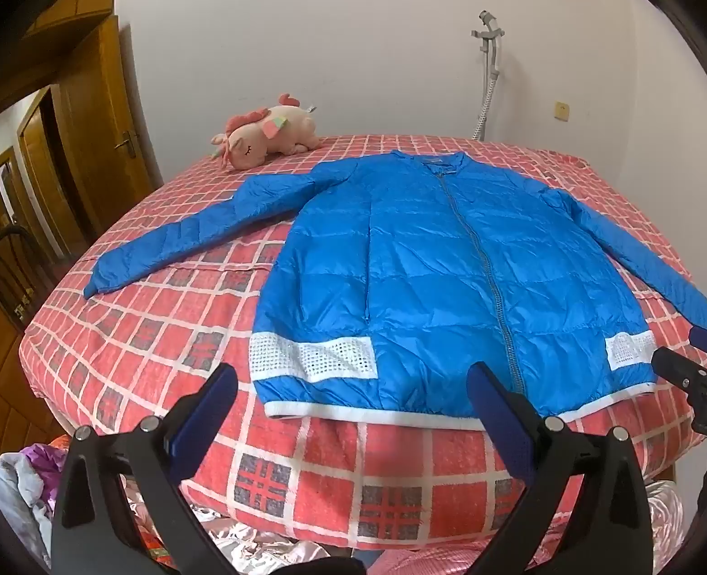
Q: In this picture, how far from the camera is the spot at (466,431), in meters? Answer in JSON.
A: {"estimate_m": 0.174}
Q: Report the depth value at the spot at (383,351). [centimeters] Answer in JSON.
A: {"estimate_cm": 20.6}
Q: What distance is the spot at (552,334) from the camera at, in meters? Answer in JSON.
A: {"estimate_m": 0.202}
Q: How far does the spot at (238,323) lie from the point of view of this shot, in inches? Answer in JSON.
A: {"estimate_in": 10.5}
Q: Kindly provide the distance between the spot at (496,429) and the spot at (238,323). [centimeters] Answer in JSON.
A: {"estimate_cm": 25.3}
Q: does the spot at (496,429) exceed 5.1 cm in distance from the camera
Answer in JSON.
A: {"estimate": true}
